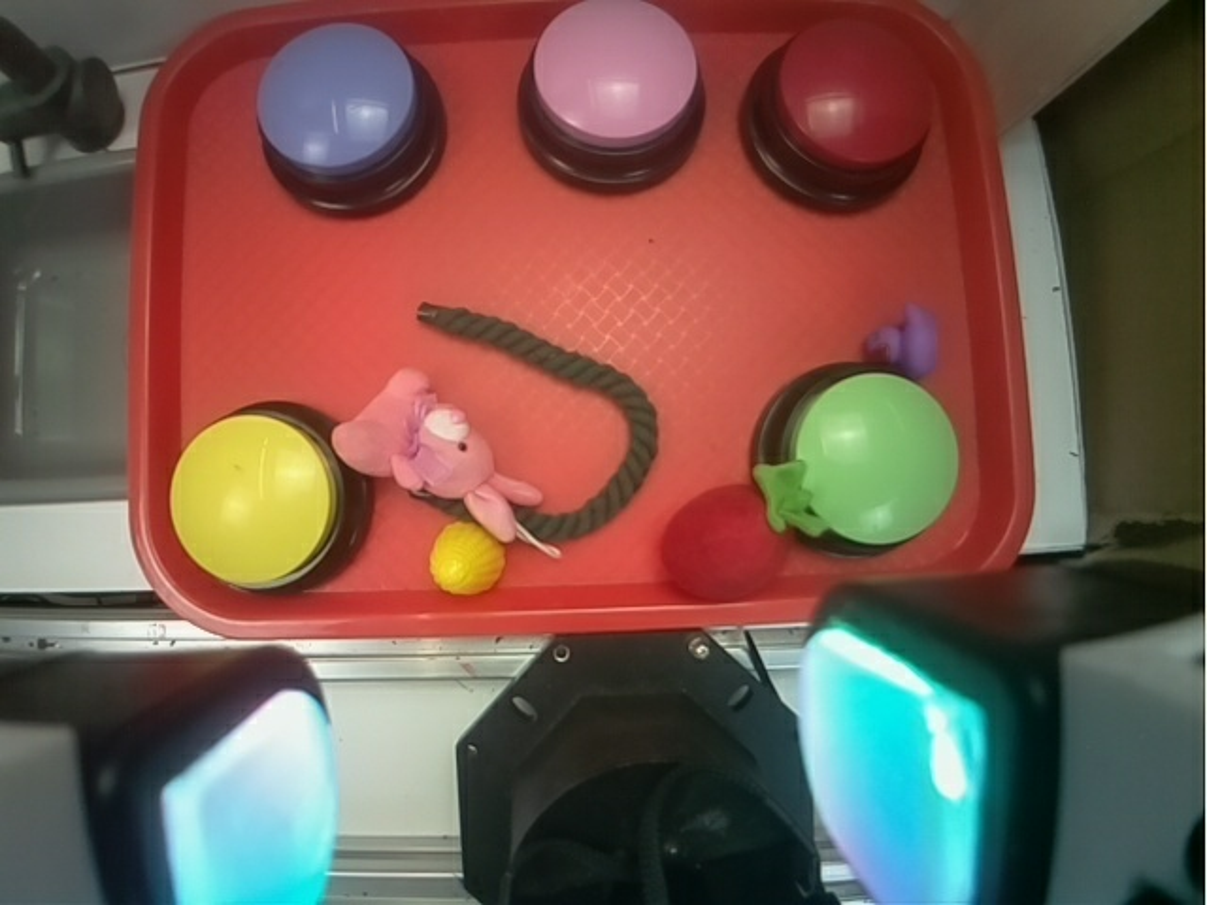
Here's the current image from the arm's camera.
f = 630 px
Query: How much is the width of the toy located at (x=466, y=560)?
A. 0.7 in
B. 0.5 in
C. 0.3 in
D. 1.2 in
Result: D
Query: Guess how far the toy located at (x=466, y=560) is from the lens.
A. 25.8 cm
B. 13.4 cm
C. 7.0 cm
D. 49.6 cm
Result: A
